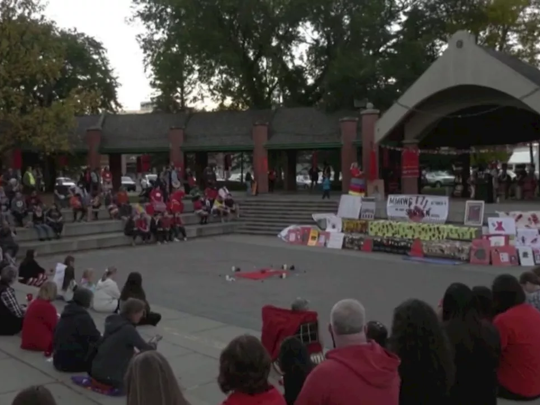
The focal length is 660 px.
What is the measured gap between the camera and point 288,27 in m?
41.5

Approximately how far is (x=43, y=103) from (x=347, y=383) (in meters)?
36.9

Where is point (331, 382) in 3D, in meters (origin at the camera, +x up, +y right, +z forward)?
(-1.05, 0.36, 3.87)

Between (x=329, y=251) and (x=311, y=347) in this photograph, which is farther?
(x=329, y=251)

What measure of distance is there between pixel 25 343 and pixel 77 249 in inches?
569

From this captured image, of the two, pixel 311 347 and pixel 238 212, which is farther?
pixel 238 212

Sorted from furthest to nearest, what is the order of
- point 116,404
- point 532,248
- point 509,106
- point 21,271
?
point 509,106, point 532,248, point 21,271, point 116,404

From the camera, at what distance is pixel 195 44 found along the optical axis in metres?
41.6

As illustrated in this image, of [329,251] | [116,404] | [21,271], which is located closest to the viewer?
[116,404]

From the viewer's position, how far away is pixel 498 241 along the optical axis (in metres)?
18.8

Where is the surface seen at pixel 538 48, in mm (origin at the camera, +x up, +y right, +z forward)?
(11460, 19967, 49297)

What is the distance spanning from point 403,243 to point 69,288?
11368 mm

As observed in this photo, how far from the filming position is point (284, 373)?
591 centimetres

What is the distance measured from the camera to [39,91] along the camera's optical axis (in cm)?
4478

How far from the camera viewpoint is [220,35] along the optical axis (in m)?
41.7

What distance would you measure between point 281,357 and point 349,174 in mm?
27176

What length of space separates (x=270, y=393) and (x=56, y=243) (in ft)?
65.9

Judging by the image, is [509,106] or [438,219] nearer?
[438,219]

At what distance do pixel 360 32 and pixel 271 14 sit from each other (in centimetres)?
563

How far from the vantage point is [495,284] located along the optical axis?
629cm

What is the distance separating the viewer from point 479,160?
44.4m

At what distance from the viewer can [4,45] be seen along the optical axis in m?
25.6

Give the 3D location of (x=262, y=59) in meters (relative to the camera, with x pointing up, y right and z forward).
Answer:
(9.49, -0.50, 44.26)
